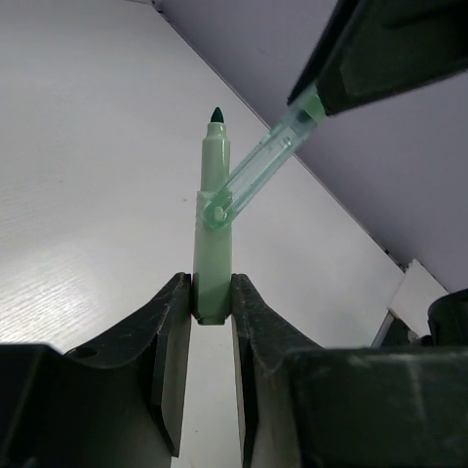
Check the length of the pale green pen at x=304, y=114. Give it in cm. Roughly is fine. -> Around 6 cm long.
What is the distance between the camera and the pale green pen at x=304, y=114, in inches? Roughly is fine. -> Roughly 6 in.
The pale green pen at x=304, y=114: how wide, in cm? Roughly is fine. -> I'd say 1 cm.
